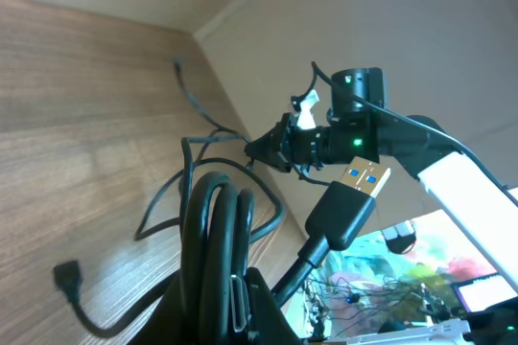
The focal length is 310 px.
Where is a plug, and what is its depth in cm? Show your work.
Pixel: (66, 271)
Endpoints: (64, 263), (73, 302)
Size in pixels = sqrt((73 - 64)**2 + (302 - 263)**2) = 40 px
Actual size ~ 5.0 cm
Distance = focal length * actual size / size in pixels = 310 * 5.0 / 40 = 38.8 cm
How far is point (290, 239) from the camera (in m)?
0.896
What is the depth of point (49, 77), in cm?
49.2
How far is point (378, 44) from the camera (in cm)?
75.7
